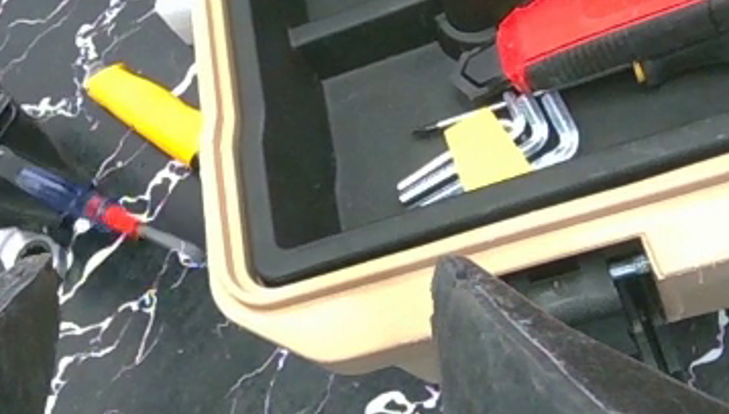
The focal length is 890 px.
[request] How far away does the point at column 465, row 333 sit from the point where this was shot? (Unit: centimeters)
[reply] 12.8 cm from the camera.
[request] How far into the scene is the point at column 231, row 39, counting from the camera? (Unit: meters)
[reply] Maybe 0.299 m.
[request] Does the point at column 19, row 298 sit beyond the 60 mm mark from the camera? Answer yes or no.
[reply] yes
